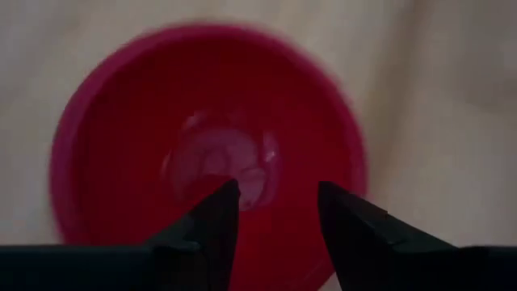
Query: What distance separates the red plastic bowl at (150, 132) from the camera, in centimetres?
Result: 12.5 cm
